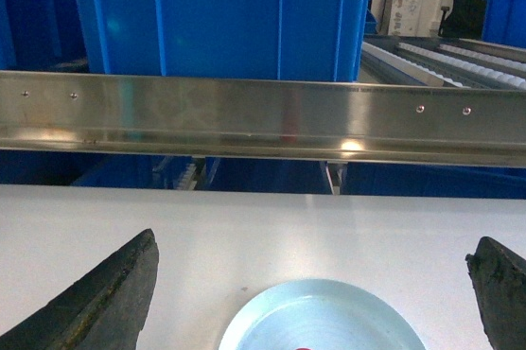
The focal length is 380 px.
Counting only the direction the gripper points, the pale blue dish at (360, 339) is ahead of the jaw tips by 0.14 m.
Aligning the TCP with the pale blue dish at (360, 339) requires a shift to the right.
